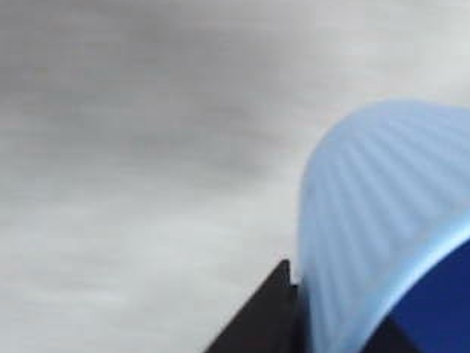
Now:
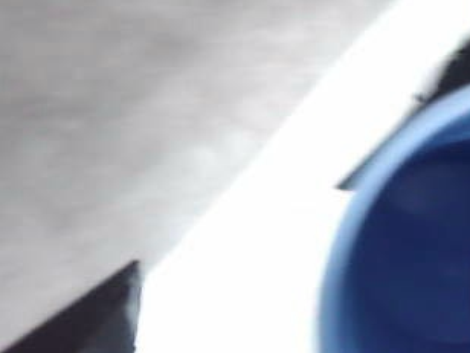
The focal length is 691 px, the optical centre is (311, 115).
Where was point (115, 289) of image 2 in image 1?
on the gripper
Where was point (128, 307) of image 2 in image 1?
on the gripper
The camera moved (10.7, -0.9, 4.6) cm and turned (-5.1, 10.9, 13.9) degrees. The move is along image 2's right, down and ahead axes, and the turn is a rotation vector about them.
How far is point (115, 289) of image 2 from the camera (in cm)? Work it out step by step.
Match in image 1: it moves with the camera, so can't triangulate
Depth by eye: about 11.1 cm
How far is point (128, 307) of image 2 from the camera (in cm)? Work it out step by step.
Match in image 1: it moves with the camera, so can't triangulate
Depth by eye: about 11.0 cm
